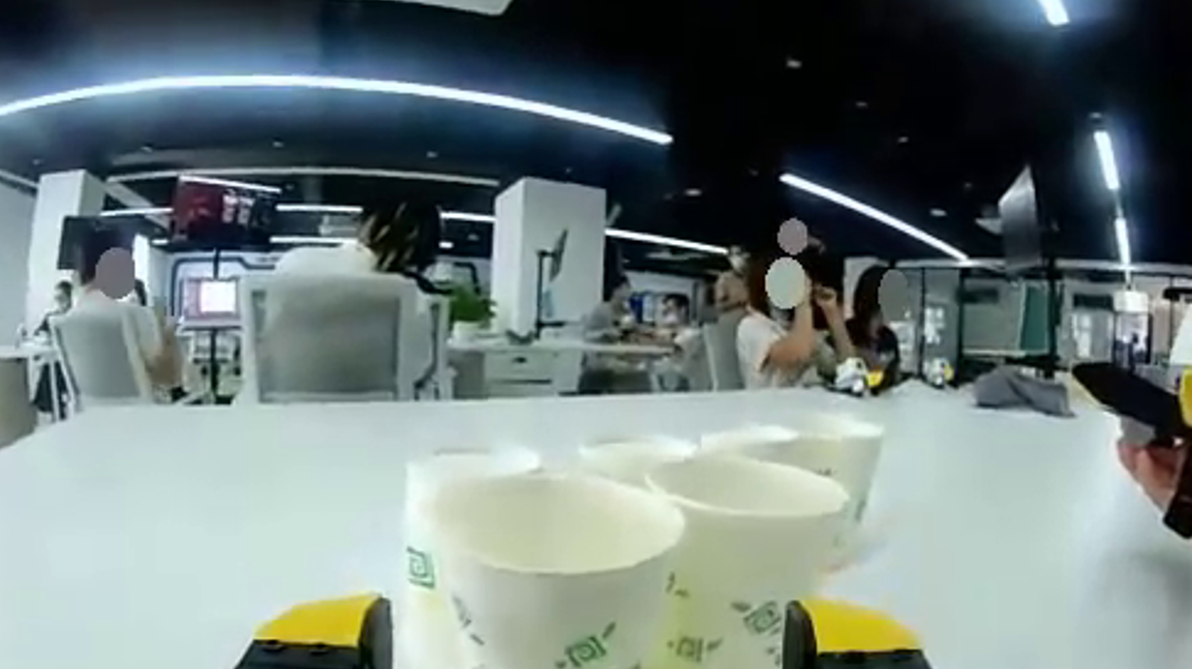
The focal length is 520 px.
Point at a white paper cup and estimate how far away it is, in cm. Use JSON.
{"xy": [624, 457], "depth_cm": 21.4}
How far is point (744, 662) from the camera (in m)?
0.15
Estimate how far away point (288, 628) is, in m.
0.08
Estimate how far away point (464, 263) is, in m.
6.33
